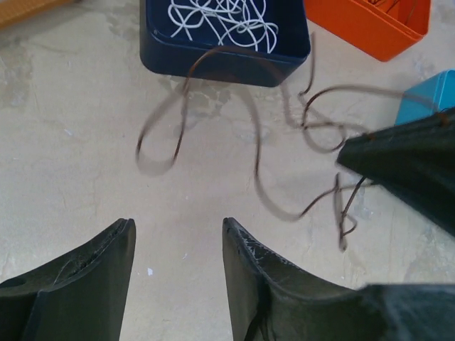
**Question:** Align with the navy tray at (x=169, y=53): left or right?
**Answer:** left

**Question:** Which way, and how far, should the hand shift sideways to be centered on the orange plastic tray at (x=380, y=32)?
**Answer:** right by 26.6 cm

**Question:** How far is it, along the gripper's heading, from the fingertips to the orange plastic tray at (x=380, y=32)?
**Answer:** 34.2 cm

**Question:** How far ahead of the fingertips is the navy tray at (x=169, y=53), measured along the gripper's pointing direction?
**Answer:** 21.5 cm

